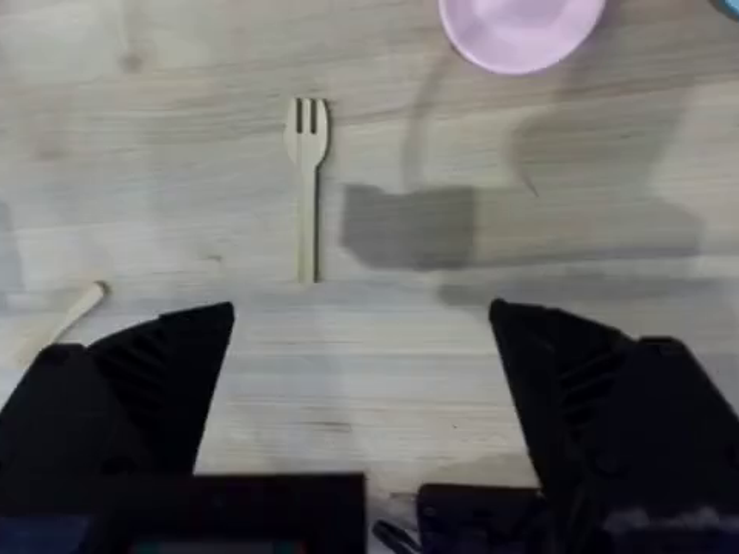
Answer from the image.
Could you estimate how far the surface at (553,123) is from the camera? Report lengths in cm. 29.5
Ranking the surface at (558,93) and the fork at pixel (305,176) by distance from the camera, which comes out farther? fork at pixel (305,176)
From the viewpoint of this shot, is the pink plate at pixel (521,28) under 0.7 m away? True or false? True.
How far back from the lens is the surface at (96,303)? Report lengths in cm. 39.6
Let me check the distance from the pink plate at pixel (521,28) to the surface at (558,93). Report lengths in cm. 3.8
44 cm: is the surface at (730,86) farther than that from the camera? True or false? False.
